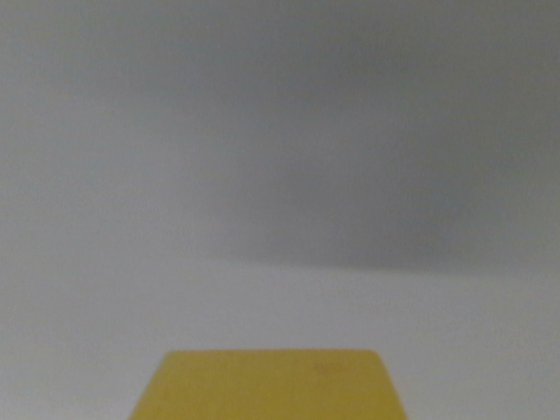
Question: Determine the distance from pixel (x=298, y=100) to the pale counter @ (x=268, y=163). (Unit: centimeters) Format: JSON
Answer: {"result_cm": 2.2}

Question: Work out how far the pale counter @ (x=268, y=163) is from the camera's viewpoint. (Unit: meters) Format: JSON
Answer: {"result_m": 0.229}

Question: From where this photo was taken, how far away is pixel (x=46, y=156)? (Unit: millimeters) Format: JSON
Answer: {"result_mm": 230}

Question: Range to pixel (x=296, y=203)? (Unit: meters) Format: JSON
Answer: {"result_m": 0.231}

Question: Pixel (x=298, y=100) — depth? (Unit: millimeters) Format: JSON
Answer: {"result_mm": 227}

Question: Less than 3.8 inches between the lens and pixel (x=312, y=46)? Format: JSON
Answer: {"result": false}

